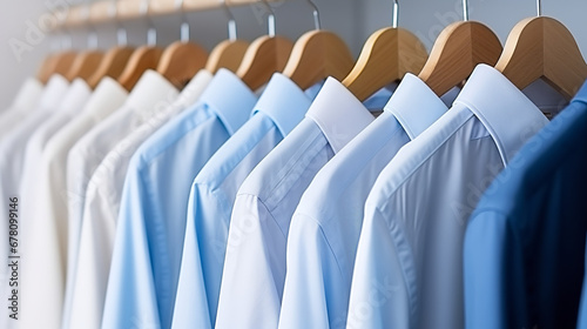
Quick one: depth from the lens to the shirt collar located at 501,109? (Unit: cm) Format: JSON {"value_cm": 157.5}
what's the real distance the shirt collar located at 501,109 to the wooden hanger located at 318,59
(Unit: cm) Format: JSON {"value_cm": 42.0}
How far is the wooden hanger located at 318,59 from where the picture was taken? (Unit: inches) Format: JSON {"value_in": 75.5}
